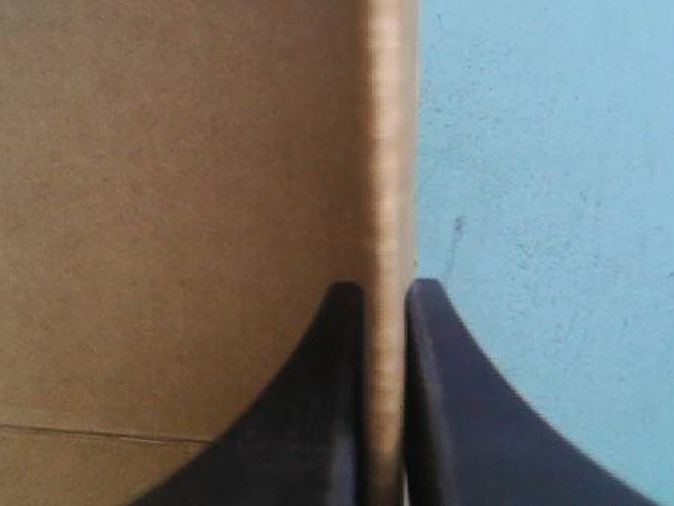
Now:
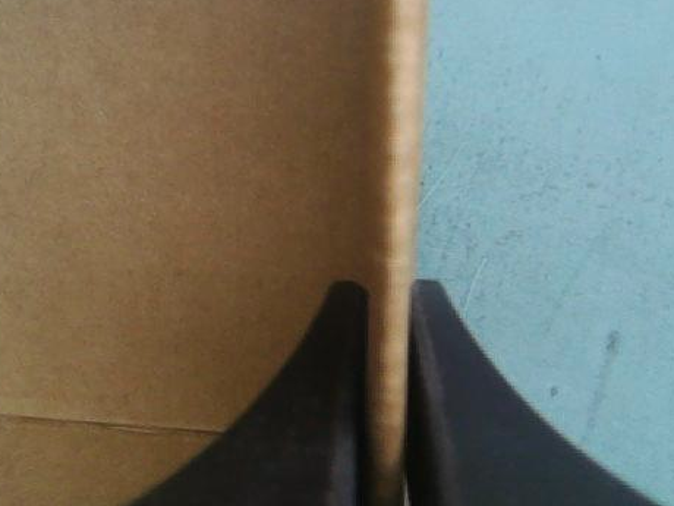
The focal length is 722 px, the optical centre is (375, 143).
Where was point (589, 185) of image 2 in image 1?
[435, 109]
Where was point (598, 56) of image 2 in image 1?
[437, 13]
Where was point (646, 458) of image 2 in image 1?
[488, 310]
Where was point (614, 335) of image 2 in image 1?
[459, 219]
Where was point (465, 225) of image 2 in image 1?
hidden
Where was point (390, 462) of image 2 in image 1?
moved
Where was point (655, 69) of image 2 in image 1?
[482, 21]
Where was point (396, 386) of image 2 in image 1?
moved
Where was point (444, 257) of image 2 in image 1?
hidden
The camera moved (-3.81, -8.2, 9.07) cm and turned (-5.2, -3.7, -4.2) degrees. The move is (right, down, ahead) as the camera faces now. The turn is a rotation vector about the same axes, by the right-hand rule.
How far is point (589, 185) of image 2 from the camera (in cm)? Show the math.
In image 1: (435, 109)
Lens distortion: small
With the camera's turn undone = (435, 109) rotated by (5.2, 3.7, 4.2) degrees = (488, 49)
Disparity in y = 49 - 185 = -136 px
Pixels from centre = 49 - 143 = -94 px
Depth = (focal length * move down - pixels from centre * move ahead) / disparity = (722 * (-8.2) - (-94) * 9.07) / (-136) = (-5920.4 - (-852.58)) / (-136) = -5067.82 / (-136) = 37.3 cm
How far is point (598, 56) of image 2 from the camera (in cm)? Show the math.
In image 1: (437, 13)
Lens distortion: small
With the camera's turn undone = (437, 13) rotated by (5.2, 3.7, 4.2) degrees = (498, -50)
Disparity in y = -50 - 56 = -106 px
Pixels from centre = -50 - 143 = -193 px
Depth = (focal length * move down - pixels from centre * move ahead) / disparity = (722 * (-8.2) - (-193) * 9.07) / (-106) = (-5920.4 - (-1750.51)) / (-106) = -4169.89 / (-106) = 39.3 cm
